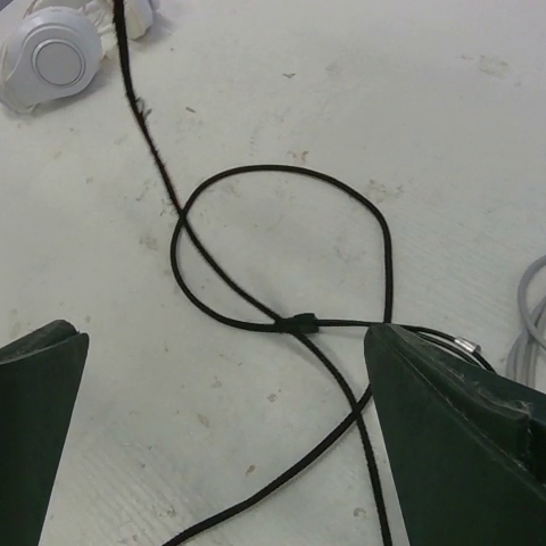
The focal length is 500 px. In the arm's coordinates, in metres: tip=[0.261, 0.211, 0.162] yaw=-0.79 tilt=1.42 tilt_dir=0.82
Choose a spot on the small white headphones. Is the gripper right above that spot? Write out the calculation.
Small white headphones: pixel (43, 68)
Spot straight below the gripper: (307, 444)
Gap right in the image ~ -0.214 m
Gap up in the image ~ 0.346 m
Image right, in the arm's axes = (cos(yaw), sin(yaw)) = (cos(-0.79), sin(-0.79)) = (0.704, -0.710)
Image up, in the arm's axes = (-sin(yaw), cos(yaw)) = (0.710, 0.704)
Move = gap right * image right + gap up * image up = -0.214 * (0.704, -0.710) + 0.346 * (0.710, 0.704) = (0.095, 0.396) m
Goal = tip + move = (0.261, 0.211) + (0.095, 0.396) = (0.356, 0.607) m
Distance to move = sqrt(0.095**2 + 0.396**2) = 0.407 m
Lined up (within 0.02 m)? 0.407 >= 0.02, so no
